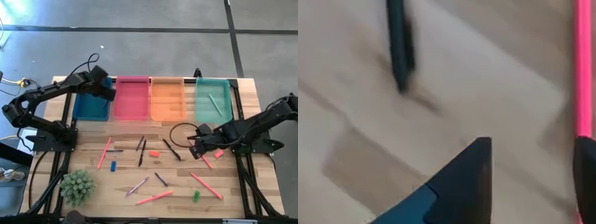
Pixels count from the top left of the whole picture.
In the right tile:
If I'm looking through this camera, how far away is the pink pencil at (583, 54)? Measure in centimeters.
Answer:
18.8 cm
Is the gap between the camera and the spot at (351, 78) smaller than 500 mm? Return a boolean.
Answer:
true
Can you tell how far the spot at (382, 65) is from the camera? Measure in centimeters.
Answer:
23.0 cm
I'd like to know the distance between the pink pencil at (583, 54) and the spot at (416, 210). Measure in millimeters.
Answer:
152 mm
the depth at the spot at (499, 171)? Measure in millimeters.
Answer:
217 mm
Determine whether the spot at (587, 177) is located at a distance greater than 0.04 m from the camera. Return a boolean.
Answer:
true
